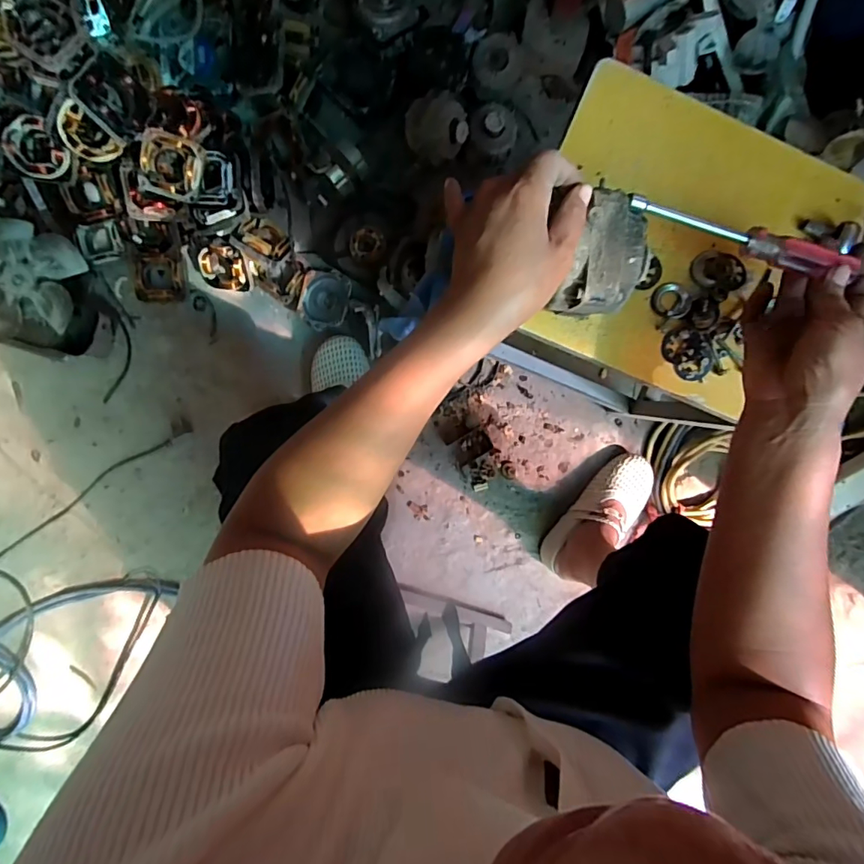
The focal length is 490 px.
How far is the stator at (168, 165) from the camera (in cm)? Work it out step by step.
Endpoints: (173, 133), (173, 199)
True span ≈ 9.4 cm
Span in pixels = 199 − 133 = 66 px
Distance from the camera = focal length × true span ÷ span in pixels = 490 × 9.4 ÷ 66 = 69.8 cm
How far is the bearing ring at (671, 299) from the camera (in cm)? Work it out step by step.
Endpoints: (649, 300), (692, 300)
True span ≈ 3.8 cm
Span in pixels = 692 − 649 = 43 px
Distance from the camera = focal length × true span ÷ span in pixels = 490 × 3.8 ÷ 43 = 43.3 cm
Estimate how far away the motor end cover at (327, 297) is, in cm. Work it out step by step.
Endpoints: (322, 271), (322, 331)
True span ≈ 10.2 cm
Span in pixels = 331 − 271 = 60 px
Distance from the camera = focal length × true span ÷ span in pixels = 490 × 10.2 ÷ 60 = 83.3 cm
